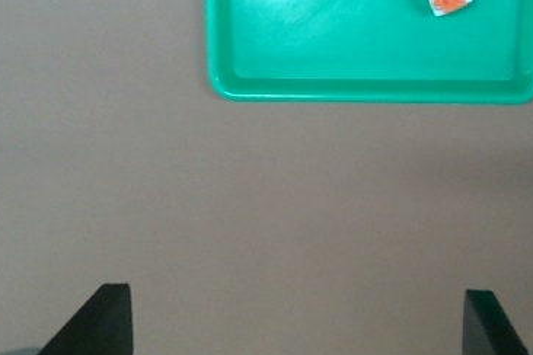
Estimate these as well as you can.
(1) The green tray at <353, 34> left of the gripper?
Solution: No.
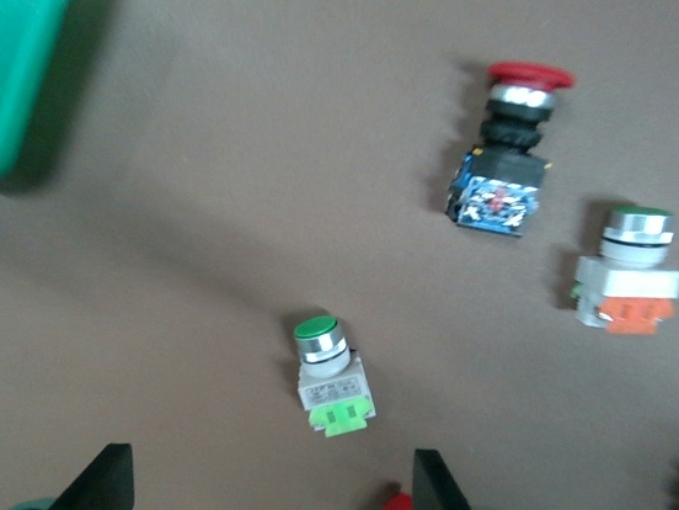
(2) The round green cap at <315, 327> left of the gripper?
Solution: No.
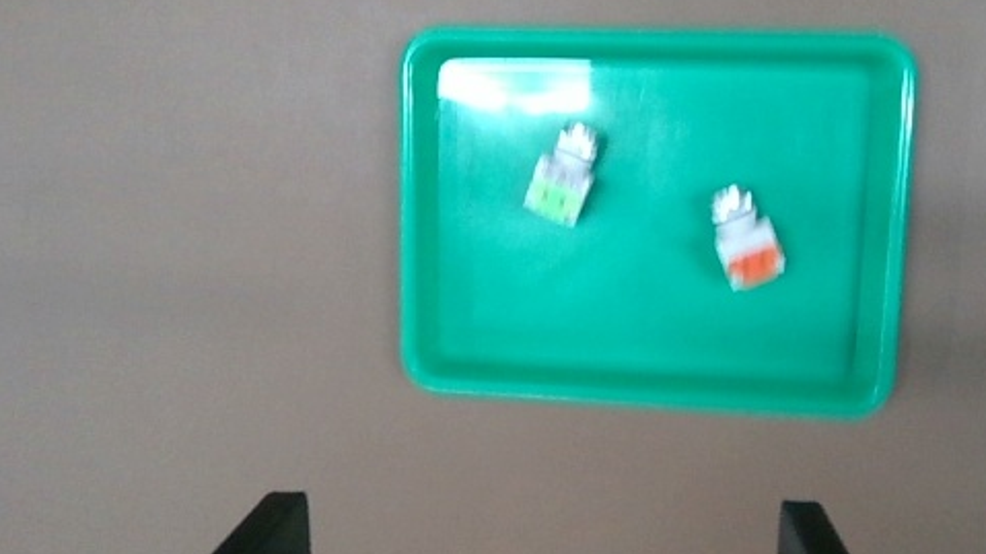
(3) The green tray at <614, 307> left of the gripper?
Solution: No.
